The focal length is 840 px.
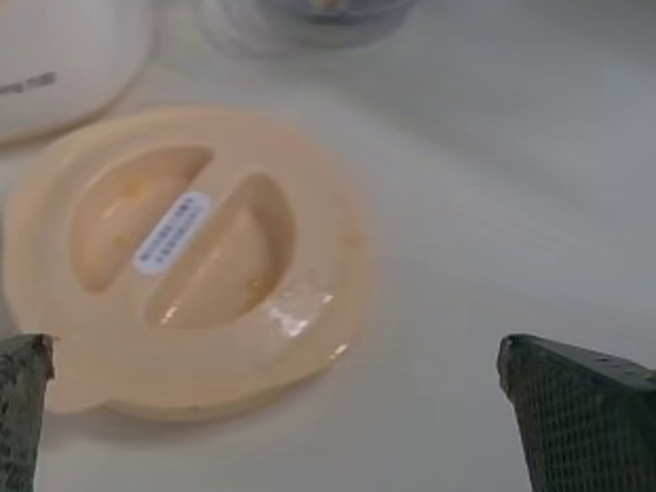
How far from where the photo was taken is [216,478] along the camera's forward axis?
25.3 centimetres

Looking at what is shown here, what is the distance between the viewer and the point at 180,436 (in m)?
0.261

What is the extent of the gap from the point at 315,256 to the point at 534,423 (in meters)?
0.189

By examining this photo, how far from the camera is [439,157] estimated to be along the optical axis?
0.340 meters

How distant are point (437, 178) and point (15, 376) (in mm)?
264

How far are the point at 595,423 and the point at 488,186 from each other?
255mm

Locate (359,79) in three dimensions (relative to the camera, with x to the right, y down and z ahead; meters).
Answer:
(0.012, -0.071, 0.365)

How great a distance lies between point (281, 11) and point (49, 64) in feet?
0.338

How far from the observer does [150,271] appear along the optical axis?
267mm

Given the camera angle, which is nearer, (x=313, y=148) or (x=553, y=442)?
(x=553, y=442)

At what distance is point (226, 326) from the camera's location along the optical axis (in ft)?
0.860

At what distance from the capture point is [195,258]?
0.276 m

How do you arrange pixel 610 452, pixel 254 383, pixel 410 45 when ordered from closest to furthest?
pixel 610 452
pixel 254 383
pixel 410 45

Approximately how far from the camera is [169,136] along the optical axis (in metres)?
0.310

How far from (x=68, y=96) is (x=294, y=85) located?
0.314 ft

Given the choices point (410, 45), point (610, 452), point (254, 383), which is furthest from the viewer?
point (410, 45)

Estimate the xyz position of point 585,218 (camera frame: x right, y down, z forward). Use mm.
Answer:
(94, -10, 327)

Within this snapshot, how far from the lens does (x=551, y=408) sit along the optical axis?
9.3cm

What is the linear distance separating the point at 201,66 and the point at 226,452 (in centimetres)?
18.0

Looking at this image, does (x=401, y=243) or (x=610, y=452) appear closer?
(x=610, y=452)

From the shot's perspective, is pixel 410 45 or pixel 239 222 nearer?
pixel 239 222

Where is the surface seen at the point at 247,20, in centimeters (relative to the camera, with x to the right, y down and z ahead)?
(-3.8, -10.3, 38.3)

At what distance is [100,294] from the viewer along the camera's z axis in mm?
263
